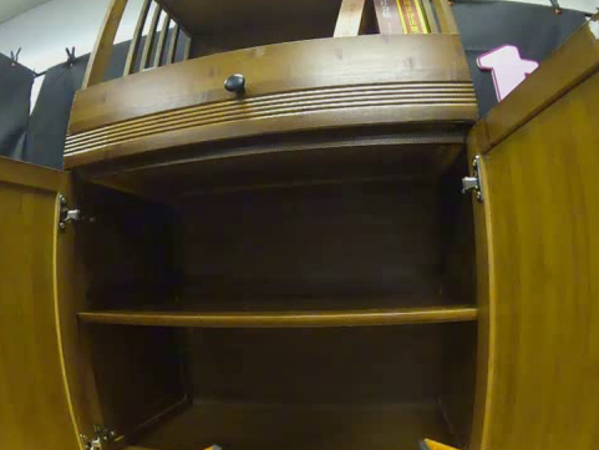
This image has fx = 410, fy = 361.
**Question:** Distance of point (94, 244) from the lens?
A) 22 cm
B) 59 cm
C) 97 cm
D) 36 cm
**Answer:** B)

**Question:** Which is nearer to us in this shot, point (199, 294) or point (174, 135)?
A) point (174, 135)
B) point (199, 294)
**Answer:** A)

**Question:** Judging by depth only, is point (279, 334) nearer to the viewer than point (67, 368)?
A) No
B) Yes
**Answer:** A)

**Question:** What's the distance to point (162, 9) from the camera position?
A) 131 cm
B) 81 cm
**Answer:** B)

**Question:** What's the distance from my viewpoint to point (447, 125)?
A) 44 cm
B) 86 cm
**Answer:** A)

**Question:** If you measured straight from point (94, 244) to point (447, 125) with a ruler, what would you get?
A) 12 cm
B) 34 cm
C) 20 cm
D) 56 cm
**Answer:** D)

